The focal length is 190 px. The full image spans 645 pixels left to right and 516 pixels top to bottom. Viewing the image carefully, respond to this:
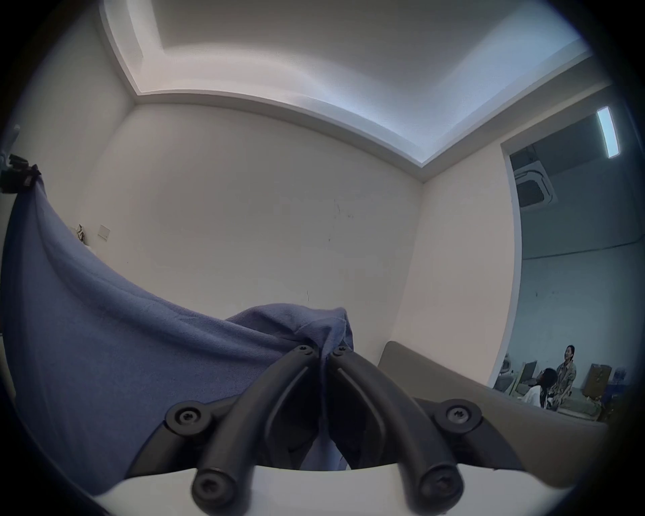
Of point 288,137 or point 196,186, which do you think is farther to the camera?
point 288,137

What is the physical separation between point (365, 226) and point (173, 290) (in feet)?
4.600

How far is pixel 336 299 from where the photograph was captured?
4.047ft

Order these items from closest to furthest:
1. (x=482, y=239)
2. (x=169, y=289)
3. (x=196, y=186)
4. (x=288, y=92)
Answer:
(x=482, y=239) < (x=169, y=289) < (x=196, y=186) < (x=288, y=92)

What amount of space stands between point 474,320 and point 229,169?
5.676 feet

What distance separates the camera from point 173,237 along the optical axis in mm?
1035

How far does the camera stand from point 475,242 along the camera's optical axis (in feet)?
2.754

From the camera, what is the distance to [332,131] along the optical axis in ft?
4.219

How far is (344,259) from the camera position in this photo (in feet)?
4.165

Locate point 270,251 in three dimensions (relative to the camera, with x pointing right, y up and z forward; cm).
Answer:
(-32.3, 4.5, 117.1)

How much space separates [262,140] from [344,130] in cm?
62.7

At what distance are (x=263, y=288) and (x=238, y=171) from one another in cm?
82.2

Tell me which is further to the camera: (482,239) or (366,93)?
(366,93)

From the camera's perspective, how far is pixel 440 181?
4.175 ft

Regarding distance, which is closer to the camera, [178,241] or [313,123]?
[178,241]

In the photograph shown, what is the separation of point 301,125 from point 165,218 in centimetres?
124.4

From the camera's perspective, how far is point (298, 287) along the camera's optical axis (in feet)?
3.900

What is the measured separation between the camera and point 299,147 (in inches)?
50.39

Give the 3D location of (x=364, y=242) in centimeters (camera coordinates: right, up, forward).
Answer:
(29.8, 11.3, 131.3)

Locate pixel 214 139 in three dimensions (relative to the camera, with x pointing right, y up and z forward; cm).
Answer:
(-83.2, 91.8, 114.3)

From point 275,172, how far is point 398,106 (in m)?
1.177

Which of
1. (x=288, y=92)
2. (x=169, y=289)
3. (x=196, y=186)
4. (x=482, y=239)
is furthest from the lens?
(x=288, y=92)

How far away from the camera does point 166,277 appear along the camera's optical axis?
1.001 meters
